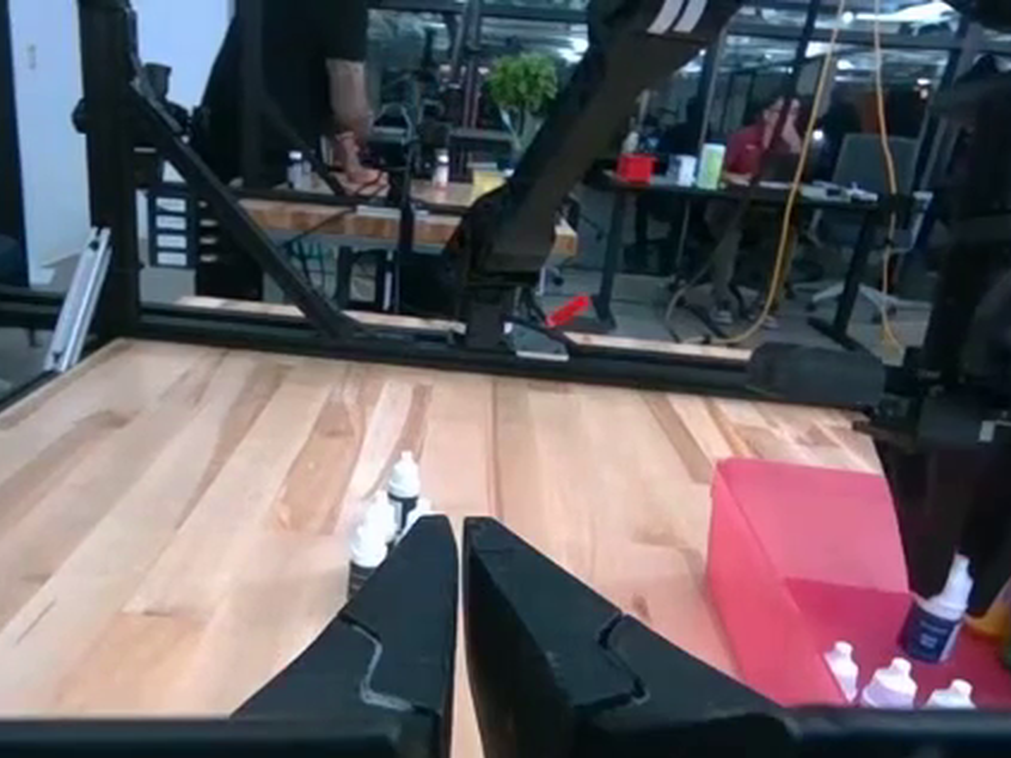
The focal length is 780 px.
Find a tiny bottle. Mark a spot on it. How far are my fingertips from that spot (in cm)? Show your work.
Where the fingertips would meet: at (474, 563), depth: about 10.9 cm
Tiny bottle: at (935, 618), depth: about 32.2 cm
Forward = object depth - fingertip depth = 32.2 - 10.9 = 21.3 cm
Right of the fingertips: about 21.4 cm
Down from the fingertips: about 6.0 cm
Distance = sqrt(forward^2 + right^2 + down^2) = sqrt(21.3^2 + 21.4^2 + 6.0^2) = 30.8 cm
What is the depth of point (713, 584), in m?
0.425
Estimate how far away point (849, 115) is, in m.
3.465
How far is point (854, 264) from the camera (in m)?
3.646
